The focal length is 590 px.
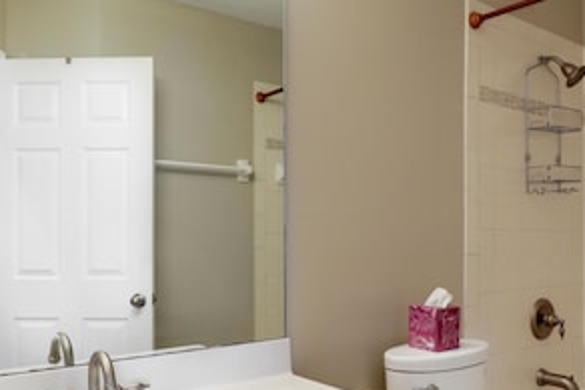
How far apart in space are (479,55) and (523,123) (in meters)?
0.38

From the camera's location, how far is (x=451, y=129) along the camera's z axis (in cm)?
205

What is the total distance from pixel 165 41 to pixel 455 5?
3.71ft

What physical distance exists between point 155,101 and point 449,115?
1073mm

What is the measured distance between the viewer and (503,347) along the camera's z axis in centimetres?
215

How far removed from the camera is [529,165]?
7.75 ft

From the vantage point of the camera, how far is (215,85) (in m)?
1.53

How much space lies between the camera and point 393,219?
6.02 feet

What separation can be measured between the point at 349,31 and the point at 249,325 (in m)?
0.92

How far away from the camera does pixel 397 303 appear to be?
182 cm

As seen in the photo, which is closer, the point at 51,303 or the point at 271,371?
the point at 51,303

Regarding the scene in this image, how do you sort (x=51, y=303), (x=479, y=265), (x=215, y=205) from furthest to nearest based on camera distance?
1. (x=479, y=265)
2. (x=215, y=205)
3. (x=51, y=303)

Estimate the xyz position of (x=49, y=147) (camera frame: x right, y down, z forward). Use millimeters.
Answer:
(-518, -99, 1280)

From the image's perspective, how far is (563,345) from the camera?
244 centimetres

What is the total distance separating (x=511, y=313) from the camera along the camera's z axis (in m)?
2.20

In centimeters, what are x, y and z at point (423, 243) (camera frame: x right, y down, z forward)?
(44, 16, 192)

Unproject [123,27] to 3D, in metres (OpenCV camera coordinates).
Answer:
(-0.39, -0.38, 1.40)

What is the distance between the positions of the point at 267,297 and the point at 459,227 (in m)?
0.83

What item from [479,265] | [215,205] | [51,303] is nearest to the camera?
[51,303]

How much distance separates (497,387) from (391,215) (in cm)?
85

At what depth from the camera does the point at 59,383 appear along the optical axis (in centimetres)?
121

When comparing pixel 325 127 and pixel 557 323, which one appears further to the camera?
pixel 557 323

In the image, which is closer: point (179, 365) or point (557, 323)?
point (179, 365)
